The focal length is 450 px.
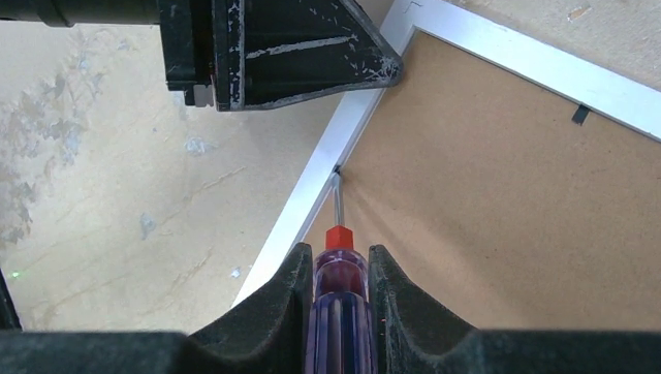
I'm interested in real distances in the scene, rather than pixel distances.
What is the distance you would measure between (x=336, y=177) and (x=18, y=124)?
32.7cm

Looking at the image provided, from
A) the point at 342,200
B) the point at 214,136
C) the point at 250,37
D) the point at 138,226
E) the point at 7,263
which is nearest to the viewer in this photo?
the point at 250,37

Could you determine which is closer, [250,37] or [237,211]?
[250,37]

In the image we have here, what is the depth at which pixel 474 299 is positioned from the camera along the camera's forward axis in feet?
0.644

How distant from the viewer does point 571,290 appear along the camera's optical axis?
0.178 metres

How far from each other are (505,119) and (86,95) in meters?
0.313

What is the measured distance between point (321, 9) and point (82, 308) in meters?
0.302

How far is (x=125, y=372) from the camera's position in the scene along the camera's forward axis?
3.3 centimetres

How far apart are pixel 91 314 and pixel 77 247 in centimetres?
5.3

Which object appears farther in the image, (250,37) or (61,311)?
(61,311)

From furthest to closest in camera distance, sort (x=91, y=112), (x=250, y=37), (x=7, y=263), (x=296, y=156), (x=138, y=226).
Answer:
(x=7, y=263)
(x=91, y=112)
(x=138, y=226)
(x=296, y=156)
(x=250, y=37)

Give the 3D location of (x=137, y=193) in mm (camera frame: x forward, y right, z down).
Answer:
(321, -136, 5)

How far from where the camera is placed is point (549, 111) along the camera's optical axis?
0.188 meters

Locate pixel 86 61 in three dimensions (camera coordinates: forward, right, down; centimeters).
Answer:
(35.8, -19.0, -9.7)

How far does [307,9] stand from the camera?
17.6cm

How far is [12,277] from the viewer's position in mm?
398

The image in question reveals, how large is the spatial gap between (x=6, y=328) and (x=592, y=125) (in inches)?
18.49

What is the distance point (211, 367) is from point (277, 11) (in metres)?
0.154

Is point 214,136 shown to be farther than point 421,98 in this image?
Yes

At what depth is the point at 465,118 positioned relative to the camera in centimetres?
20.5

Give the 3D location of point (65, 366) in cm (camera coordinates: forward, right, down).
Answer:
(3.3, -2.0, 1.3)

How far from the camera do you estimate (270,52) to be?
7.12 inches

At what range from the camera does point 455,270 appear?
201 millimetres
